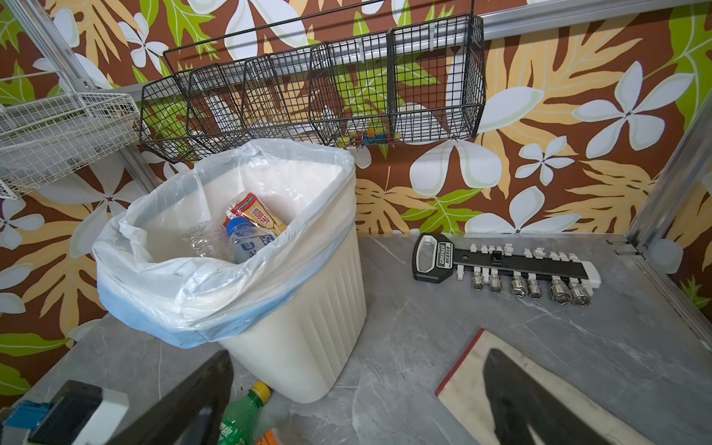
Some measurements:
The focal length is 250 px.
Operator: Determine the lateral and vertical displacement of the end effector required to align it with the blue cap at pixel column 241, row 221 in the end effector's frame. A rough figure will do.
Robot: 6 in to the left and 3 in down
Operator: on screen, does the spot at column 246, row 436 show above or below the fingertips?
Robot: below
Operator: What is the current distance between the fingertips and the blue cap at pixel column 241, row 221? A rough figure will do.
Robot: around 12 in
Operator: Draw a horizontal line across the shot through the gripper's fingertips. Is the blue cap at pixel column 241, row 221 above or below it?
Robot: above
